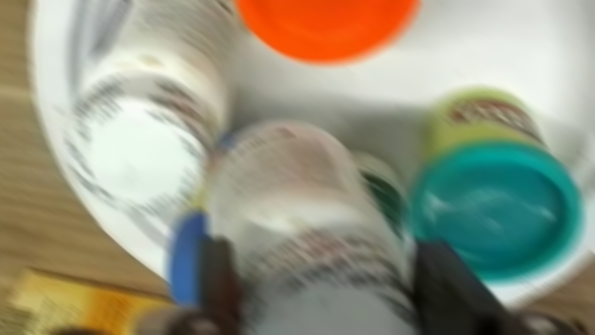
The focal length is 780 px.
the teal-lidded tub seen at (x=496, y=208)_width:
0.05 m.
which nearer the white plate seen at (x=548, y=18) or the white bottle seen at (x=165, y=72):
The white bottle.
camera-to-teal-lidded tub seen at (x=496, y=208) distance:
0.24 m.
